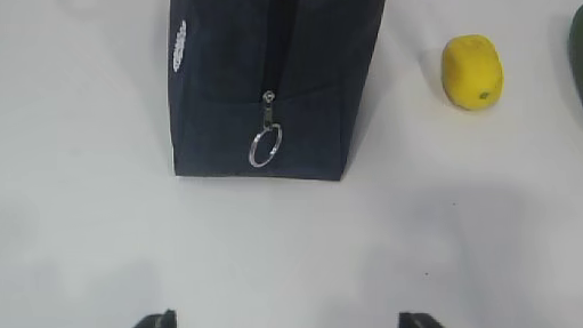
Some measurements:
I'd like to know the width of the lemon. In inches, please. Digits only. 1.9
